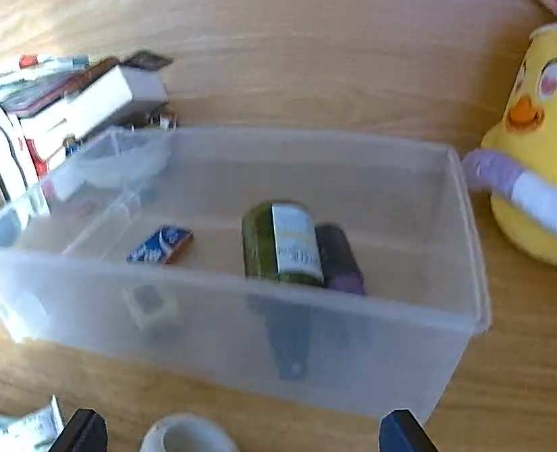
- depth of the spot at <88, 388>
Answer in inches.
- Around 7.7 in.
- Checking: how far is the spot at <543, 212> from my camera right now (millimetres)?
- 200 mm or so.
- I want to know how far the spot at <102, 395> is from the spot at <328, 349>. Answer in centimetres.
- ~12.4 cm
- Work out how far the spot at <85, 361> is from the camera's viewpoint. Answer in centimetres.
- Close to 21.1 cm.
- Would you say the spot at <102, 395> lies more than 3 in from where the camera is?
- yep
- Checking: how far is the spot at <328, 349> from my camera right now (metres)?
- 0.155 m, roughly.
